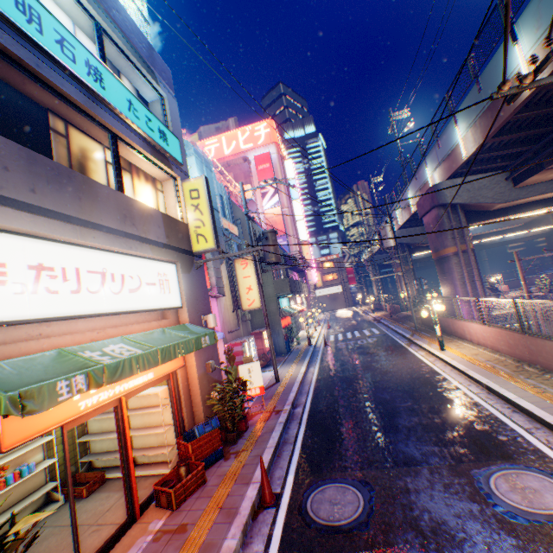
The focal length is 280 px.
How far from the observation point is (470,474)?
520 centimetres

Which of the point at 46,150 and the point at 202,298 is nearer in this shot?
the point at 46,150

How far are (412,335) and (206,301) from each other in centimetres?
1427

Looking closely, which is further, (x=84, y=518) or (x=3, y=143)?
(x=84, y=518)

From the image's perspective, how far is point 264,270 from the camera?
44.6 ft

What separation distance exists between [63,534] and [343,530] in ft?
17.7

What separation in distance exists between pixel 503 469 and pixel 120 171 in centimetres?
1014

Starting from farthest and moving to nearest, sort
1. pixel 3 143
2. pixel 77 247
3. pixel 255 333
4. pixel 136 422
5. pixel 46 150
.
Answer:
1. pixel 255 333
2. pixel 136 422
3. pixel 46 150
4. pixel 77 247
5. pixel 3 143

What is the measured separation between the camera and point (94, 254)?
5.36 m

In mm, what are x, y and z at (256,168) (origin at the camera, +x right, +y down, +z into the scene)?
(-3192, -16912, 43469)

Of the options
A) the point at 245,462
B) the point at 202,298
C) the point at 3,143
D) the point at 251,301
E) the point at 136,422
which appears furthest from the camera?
the point at 251,301

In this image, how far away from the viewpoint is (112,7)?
7.44 metres

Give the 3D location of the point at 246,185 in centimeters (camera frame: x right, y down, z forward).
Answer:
(-481, -1470, 4459)

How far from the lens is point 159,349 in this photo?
5.33m

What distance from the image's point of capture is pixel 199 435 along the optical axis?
21.3 ft

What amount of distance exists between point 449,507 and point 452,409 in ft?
12.7

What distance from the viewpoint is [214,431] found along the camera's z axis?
712 cm

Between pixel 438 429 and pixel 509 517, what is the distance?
2.80 meters

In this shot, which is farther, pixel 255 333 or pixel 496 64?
pixel 255 333

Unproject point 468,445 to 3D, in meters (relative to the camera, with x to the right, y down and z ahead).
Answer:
(4.22, 3.71, 6.07)

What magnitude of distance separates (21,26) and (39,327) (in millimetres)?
5018

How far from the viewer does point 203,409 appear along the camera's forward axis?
7.78 meters

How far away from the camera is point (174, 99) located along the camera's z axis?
10188 mm
